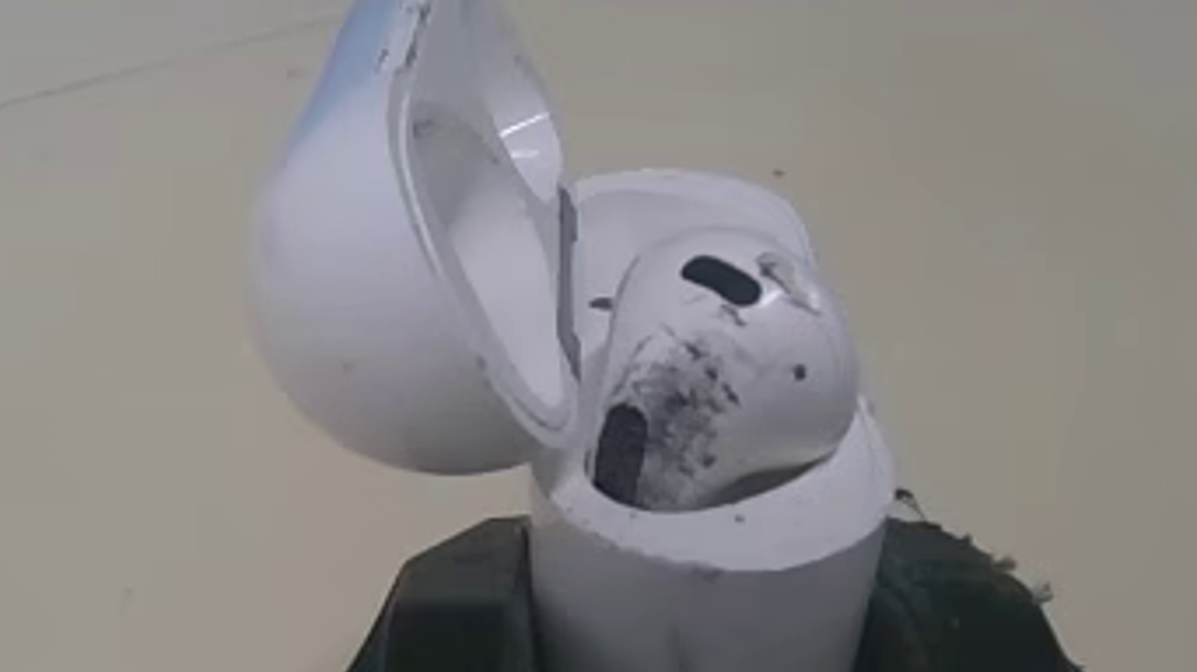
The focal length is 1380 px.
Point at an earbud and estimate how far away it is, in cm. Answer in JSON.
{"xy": [726, 386], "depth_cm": 7.1}
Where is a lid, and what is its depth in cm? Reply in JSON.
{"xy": [414, 218], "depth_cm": 6.6}
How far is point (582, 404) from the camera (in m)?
0.073
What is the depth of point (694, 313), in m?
0.072
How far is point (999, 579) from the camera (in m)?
0.077
